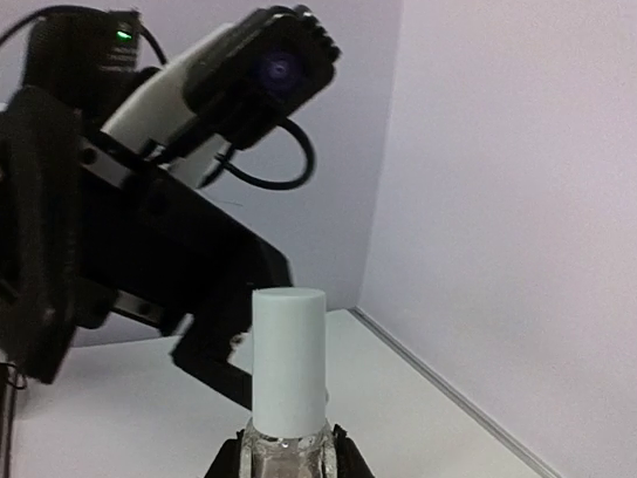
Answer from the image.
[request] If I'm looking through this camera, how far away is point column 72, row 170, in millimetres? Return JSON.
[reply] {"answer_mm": 84}
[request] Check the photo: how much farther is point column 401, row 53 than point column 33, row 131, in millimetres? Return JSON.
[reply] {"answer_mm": 729}
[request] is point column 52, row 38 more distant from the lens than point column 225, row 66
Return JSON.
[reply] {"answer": true}
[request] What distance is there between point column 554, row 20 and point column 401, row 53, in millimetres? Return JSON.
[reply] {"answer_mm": 372}
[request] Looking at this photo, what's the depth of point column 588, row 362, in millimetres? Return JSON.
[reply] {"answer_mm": 483}
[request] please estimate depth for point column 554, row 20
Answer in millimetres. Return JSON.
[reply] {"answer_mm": 491}
